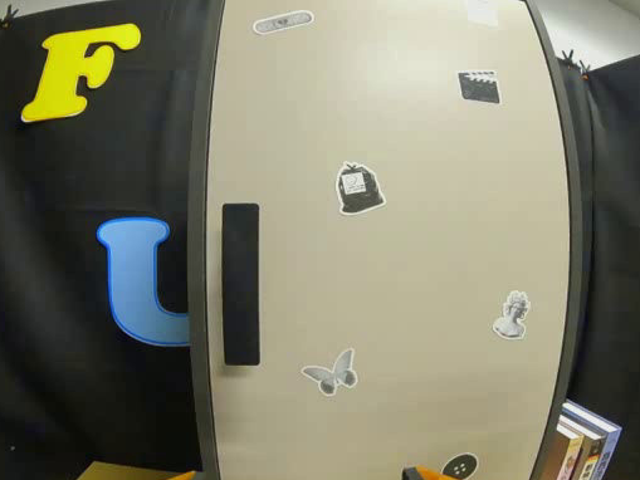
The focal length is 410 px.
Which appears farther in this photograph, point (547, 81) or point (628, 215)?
point (628, 215)

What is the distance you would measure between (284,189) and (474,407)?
0.325 meters

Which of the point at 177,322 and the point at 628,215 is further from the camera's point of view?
the point at 628,215

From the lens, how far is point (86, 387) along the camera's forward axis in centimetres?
77.0

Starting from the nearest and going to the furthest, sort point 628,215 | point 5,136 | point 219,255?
point 219,255 < point 5,136 < point 628,215

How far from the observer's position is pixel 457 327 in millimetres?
376

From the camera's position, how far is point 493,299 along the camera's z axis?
37.8 centimetres

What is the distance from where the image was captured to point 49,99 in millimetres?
777

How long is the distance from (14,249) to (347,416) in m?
0.854

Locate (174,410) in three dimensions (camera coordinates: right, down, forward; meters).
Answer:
(-0.340, 0.441, 0.808)

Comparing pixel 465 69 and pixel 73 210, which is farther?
pixel 73 210

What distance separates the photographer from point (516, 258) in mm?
379

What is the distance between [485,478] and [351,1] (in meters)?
0.648

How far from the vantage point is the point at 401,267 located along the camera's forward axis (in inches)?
14.72

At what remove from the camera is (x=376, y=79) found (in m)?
0.376

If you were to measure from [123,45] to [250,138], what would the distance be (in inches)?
30.56

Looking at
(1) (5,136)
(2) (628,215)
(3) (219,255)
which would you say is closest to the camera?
(3) (219,255)

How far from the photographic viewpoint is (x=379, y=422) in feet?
1.219

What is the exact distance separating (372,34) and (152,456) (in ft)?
3.477

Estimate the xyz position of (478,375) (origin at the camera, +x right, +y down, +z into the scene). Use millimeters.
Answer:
(169, 156, 377)

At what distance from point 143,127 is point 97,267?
0.375 metres

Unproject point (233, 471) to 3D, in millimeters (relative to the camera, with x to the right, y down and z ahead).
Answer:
(-93, 282, 358)

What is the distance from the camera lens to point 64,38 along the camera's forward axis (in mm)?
782
